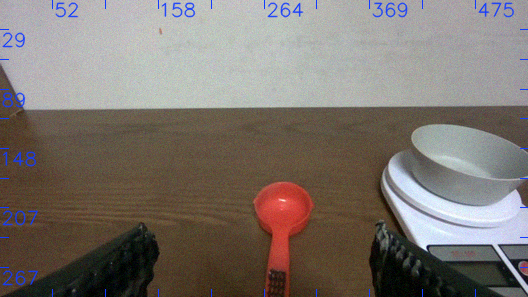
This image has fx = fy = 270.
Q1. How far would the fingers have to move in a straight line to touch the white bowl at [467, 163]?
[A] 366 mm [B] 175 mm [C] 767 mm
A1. A

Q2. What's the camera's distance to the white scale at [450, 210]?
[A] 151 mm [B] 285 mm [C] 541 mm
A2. B

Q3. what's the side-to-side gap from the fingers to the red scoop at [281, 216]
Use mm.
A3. Right by 19 mm.

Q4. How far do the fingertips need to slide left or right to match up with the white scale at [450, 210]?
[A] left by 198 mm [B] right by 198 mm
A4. B

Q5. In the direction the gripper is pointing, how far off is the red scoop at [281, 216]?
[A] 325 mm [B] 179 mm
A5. B

